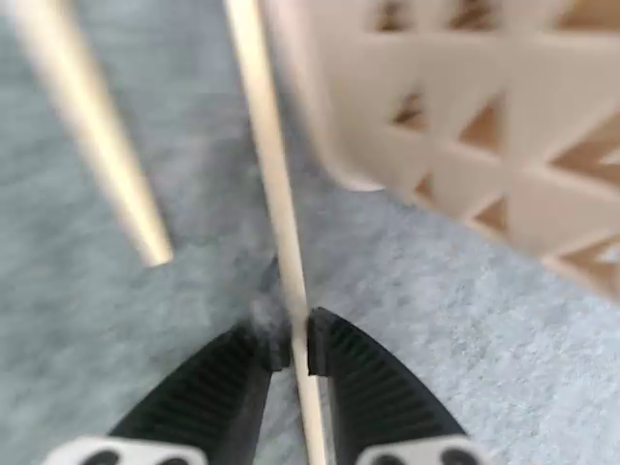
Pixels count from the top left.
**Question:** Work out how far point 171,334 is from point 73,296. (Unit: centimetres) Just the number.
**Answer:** 2.6

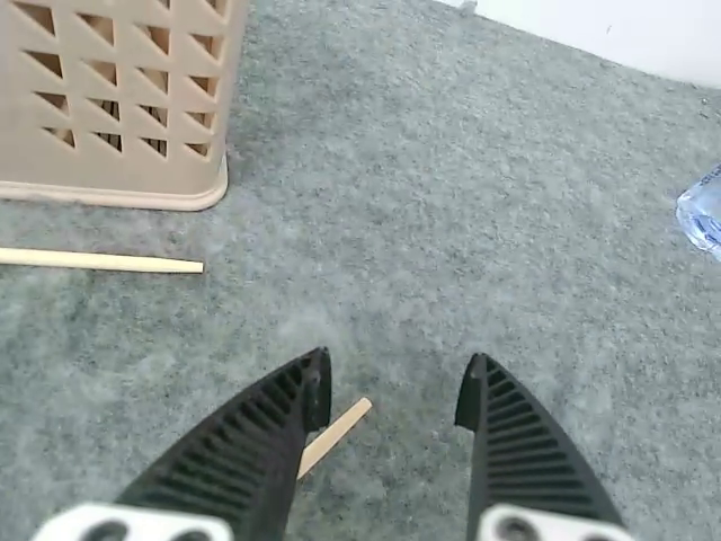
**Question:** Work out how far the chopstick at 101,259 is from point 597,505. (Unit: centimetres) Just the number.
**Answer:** 17.0

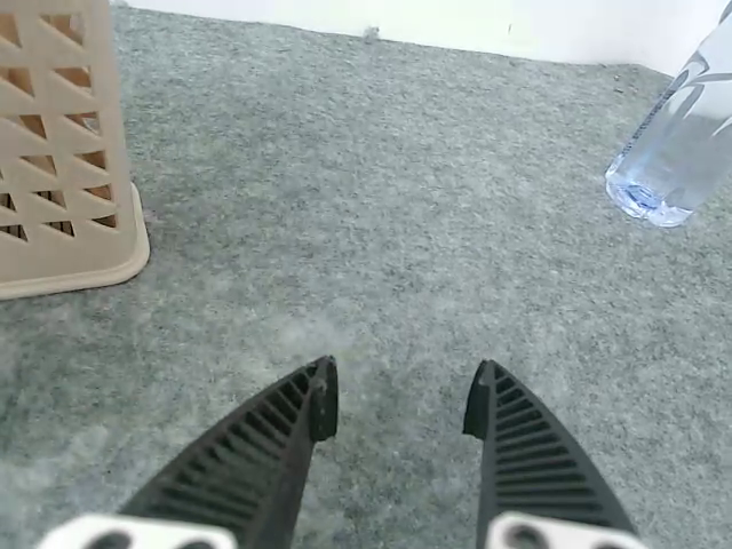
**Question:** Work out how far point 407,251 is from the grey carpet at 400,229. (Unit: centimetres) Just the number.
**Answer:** 1.3

